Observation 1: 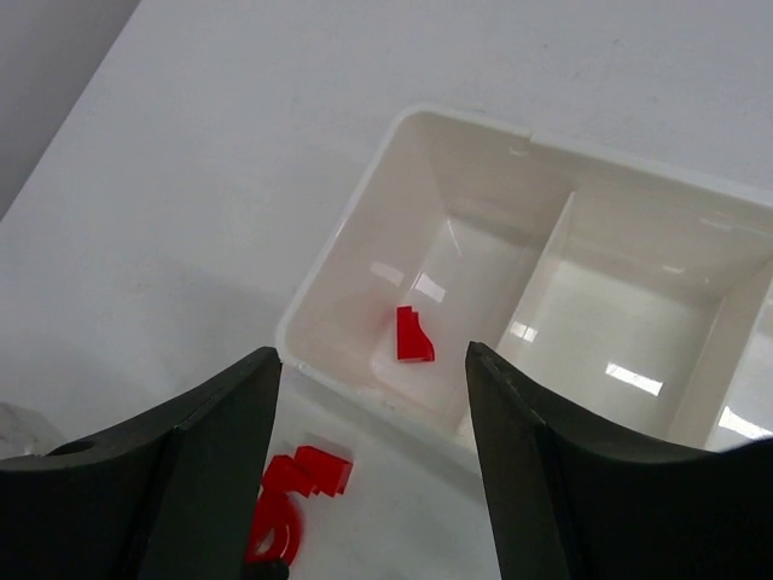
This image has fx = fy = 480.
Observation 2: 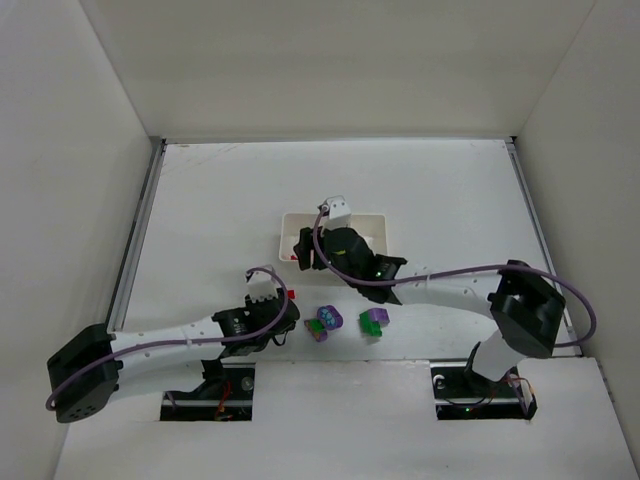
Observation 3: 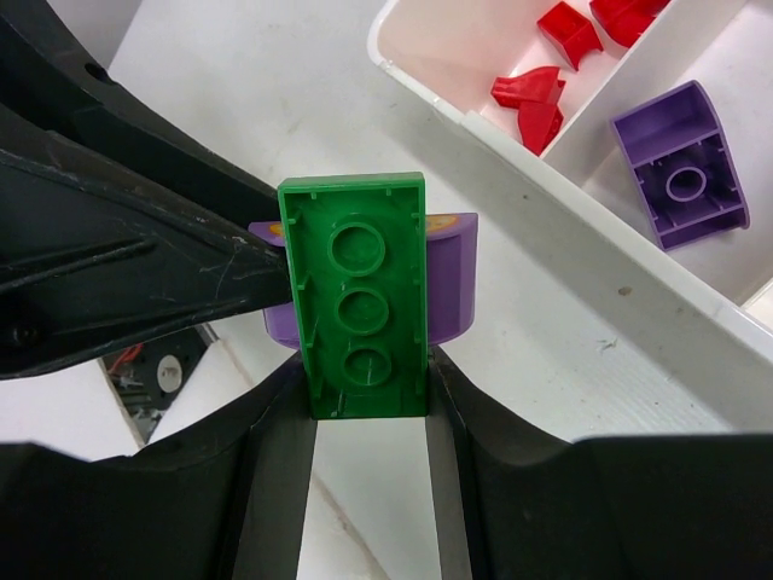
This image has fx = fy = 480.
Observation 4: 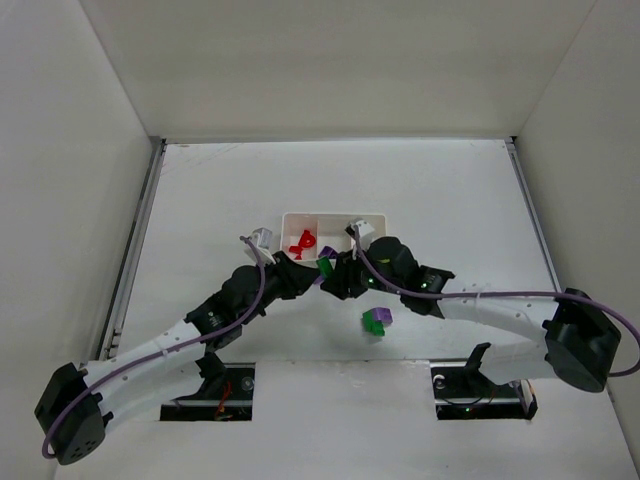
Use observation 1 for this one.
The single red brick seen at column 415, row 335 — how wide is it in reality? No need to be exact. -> Best guess: 18 mm.
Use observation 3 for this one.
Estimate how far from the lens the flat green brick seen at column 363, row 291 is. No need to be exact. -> That's 115 mm.
